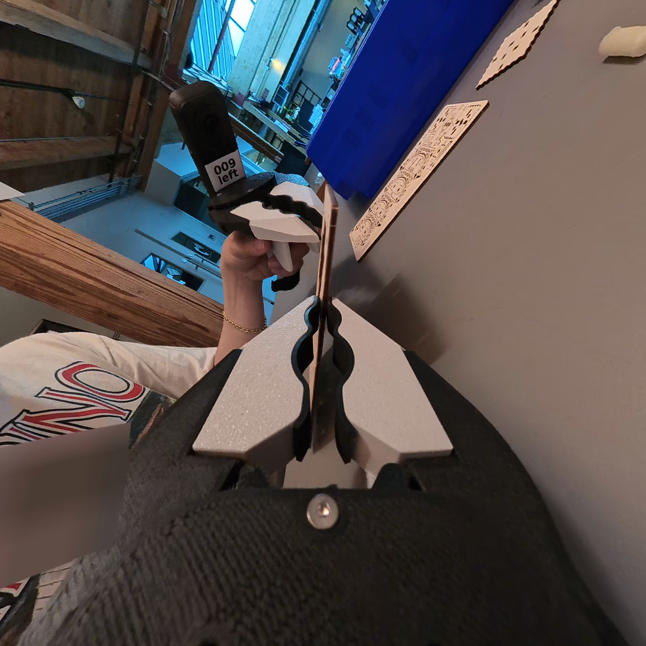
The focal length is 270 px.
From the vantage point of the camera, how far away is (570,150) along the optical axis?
132mm

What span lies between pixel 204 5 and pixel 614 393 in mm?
6526

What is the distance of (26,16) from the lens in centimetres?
221.8

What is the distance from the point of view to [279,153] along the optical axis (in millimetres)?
4634

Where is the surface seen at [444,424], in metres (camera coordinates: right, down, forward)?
(0.031, 0.026, 0.070)

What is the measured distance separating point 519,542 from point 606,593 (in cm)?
4.3

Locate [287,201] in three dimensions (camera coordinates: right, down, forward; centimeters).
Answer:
(-3.2, -10.9, 24.2)

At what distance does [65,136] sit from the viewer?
3.453 meters

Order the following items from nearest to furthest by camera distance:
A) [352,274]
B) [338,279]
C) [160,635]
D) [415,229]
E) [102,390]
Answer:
[160,635], [415,229], [352,274], [338,279], [102,390]

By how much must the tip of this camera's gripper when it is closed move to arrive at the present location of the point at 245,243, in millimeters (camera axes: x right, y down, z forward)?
(-76, -64, 113)

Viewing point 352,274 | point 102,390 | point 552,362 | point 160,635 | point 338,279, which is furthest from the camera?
point 102,390

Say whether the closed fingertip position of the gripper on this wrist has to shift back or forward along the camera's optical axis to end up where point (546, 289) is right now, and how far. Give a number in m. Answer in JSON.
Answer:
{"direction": "back", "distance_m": 0.042}

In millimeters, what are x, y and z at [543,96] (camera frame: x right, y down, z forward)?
(136, -139, 167)

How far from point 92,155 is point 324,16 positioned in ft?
15.108

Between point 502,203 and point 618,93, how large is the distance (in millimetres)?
58

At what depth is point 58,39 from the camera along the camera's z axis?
2.760 meters

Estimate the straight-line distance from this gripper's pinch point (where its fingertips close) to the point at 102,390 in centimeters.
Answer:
37.5

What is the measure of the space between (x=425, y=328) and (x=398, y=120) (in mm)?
285

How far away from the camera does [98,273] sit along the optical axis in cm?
80.0

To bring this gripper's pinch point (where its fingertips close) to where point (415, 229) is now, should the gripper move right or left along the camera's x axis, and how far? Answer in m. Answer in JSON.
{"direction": "right", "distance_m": 0.076}

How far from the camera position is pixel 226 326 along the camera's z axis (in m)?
0.387

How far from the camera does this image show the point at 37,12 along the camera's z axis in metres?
2.282

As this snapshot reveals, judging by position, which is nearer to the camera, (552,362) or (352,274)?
(552,362)

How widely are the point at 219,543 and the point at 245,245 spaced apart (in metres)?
0.256

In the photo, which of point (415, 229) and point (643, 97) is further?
point (415, 229)

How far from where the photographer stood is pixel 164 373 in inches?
16.76

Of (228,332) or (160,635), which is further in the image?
(228,332)
